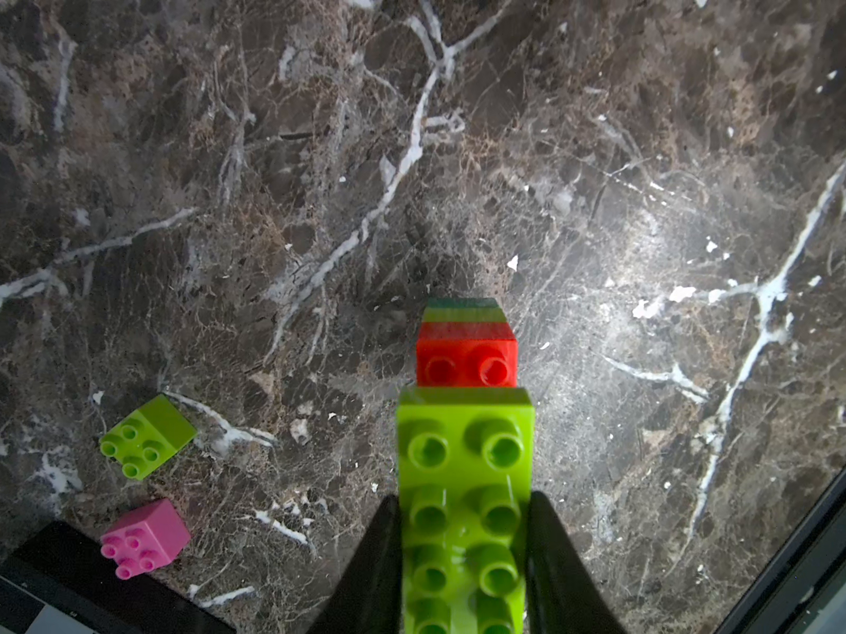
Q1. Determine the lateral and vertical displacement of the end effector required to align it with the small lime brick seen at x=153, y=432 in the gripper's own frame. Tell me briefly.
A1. The gripper should go 17.1 centimeters left and 6.2 centimeters down.

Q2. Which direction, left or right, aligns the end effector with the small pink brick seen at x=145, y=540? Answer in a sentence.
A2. In the photo, the small pink brick seen at x=145, y=540 is found to the left of the gripper.

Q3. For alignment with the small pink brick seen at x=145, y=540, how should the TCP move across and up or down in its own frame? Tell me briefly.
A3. You'd move 18.9 centimeters left and 12.8 centimeters down.

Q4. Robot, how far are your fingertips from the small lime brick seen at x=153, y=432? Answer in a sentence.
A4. The separation between the fingertips and the small lime brick seen at x=153, y=432 measures 20.2 centimeters.

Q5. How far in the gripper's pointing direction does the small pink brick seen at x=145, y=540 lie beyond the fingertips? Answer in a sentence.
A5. Along the gripper's pointing direction, the small pink brick seen at x=145, y=540 lies ahead of the fingertips by 7.1 centimeters.

